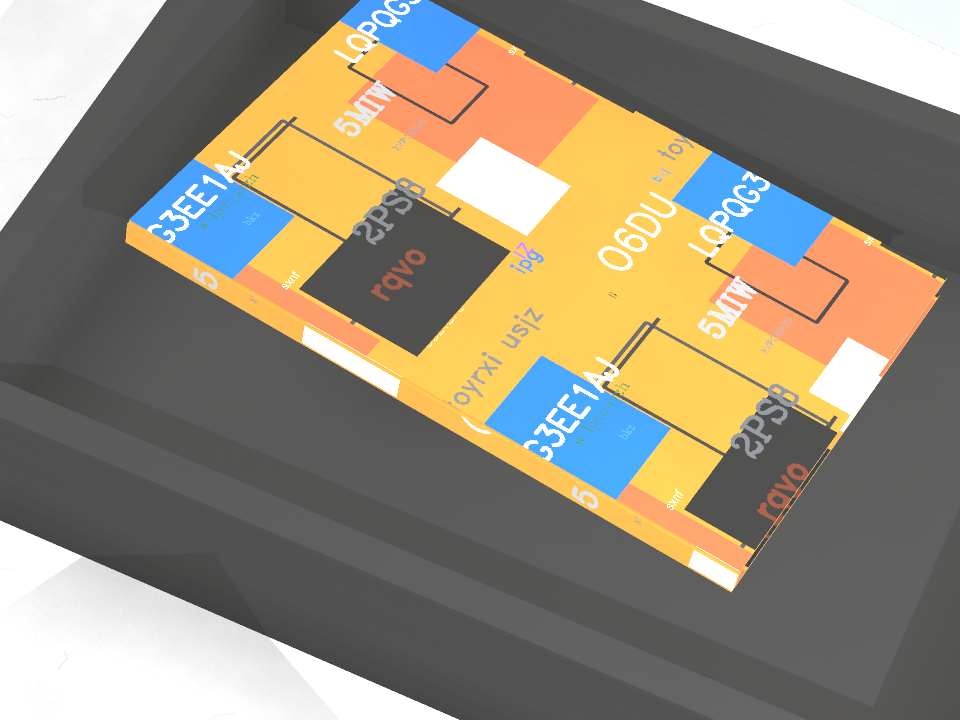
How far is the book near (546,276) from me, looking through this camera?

917 millimeters

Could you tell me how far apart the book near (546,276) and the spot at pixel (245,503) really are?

132 millimeters

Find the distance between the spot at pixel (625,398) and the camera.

887 millimeters

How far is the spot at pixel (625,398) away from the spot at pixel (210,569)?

151 millimeters

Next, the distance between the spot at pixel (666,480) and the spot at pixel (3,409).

219 millimeters

